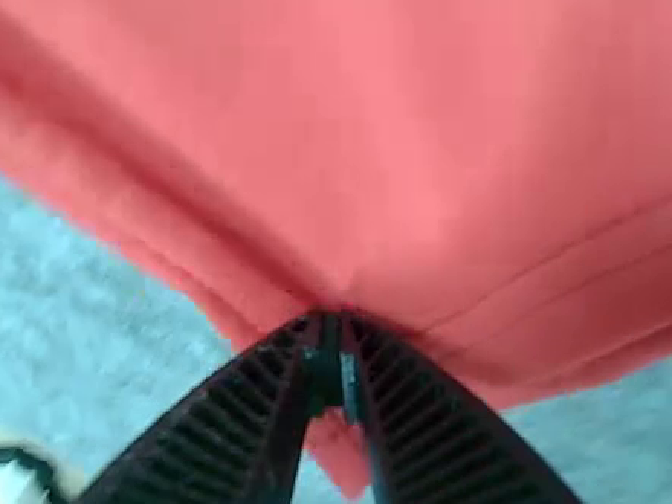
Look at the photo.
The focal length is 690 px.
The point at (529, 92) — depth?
0.114 meters

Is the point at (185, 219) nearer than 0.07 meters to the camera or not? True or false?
false

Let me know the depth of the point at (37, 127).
0.139 meters

